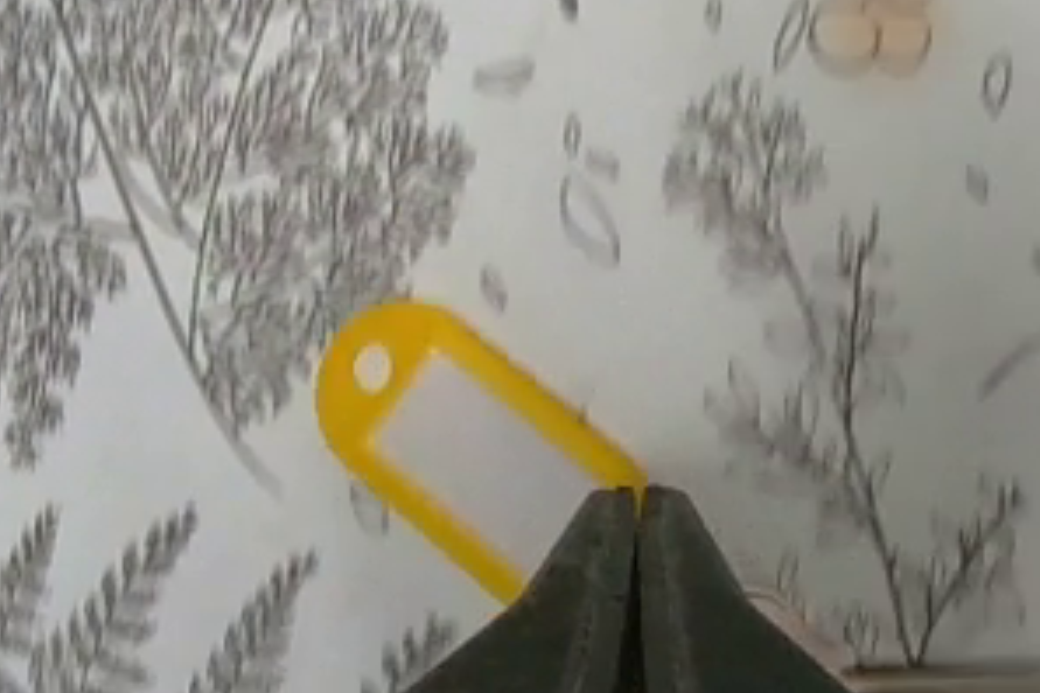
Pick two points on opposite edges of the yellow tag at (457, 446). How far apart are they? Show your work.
Actual span ≈ 2.2 cm
Edge pixels: (401, 512), (523, 371)
Span in pixels = √((523 − 401)² + (512 − 371)²) = 186 px
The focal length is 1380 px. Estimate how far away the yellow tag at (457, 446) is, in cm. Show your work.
Distance = focal length × actual span ÷ span in pixels = 1380 × 2.2 ÷ 186 = 16.3 cm
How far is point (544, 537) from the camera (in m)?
0.158
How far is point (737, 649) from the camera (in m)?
0.097
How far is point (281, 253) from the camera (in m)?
0.171
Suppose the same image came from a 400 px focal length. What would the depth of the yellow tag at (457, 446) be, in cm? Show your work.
Distance = focal length × actual span ÷ span in pixels = 400 × 2.2 ÷ 186 = 4.7 cm
